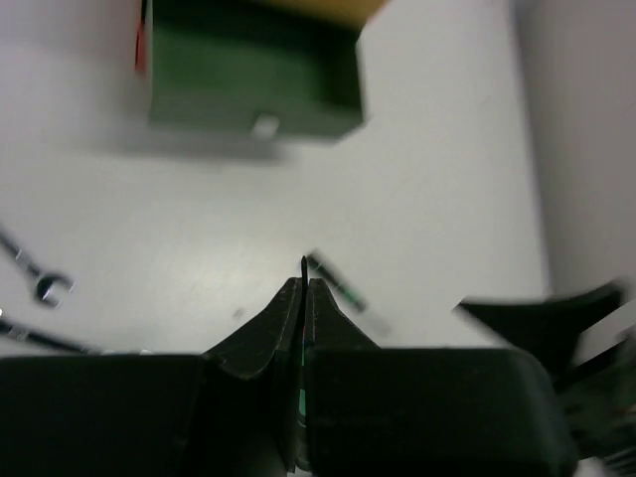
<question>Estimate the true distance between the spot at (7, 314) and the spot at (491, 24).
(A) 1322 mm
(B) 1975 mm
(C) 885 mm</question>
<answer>(C)</answer>
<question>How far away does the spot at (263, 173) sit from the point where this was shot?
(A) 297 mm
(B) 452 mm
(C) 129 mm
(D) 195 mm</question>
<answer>(B)</answer>
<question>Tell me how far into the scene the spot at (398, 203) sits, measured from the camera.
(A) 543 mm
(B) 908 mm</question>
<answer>(A)</answer>
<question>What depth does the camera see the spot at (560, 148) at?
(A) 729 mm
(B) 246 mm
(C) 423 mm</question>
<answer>(A)</answer>
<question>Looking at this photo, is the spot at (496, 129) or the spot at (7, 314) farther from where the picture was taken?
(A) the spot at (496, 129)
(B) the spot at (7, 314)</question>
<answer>(A)</answer>
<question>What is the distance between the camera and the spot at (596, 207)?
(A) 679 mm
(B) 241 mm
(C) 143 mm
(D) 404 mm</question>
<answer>(A)</answer>
